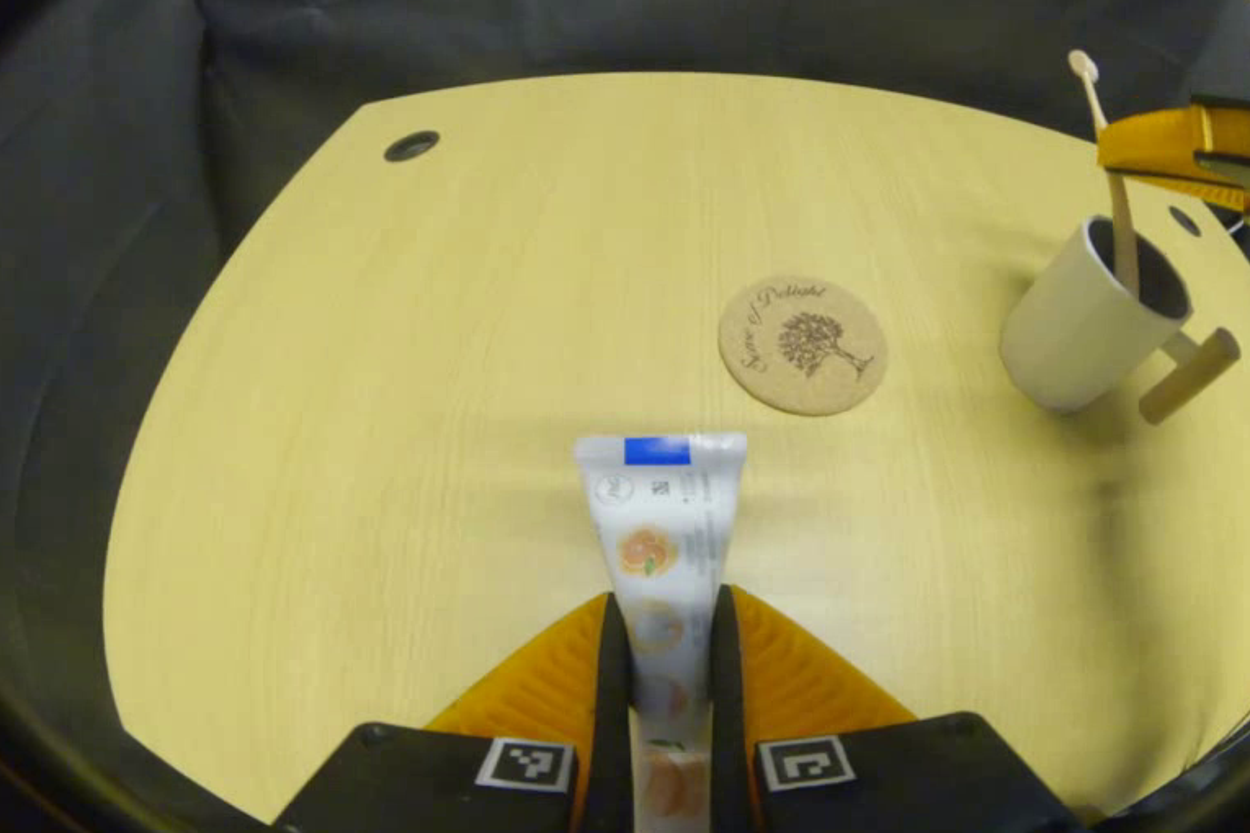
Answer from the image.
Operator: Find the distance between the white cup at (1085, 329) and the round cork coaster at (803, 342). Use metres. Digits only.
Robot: 0.166
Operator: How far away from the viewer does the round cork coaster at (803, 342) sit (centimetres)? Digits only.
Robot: 29.2
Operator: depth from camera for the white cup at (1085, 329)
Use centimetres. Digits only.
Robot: 21.1
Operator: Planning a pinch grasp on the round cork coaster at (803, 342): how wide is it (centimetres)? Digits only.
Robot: 10.1
